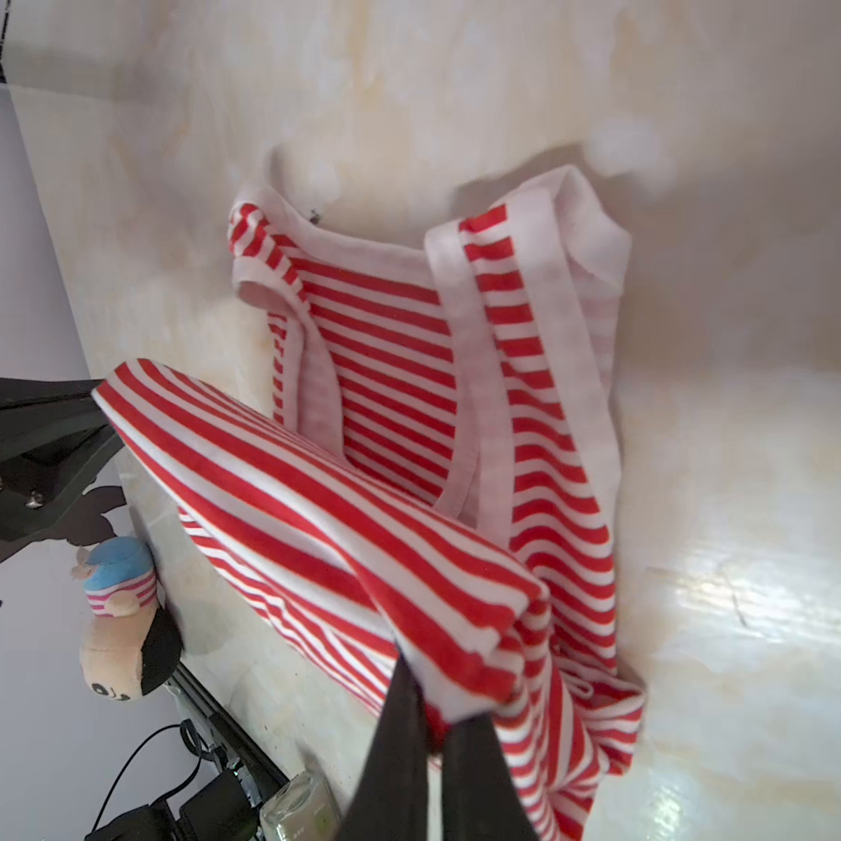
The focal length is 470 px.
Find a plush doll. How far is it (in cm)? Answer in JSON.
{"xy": [132, 640], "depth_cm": 53.5}
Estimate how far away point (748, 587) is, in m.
0.12
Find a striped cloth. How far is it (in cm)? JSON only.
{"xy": [404, 518], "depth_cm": 11.2}
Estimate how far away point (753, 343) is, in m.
0.11
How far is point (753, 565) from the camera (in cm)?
12.1
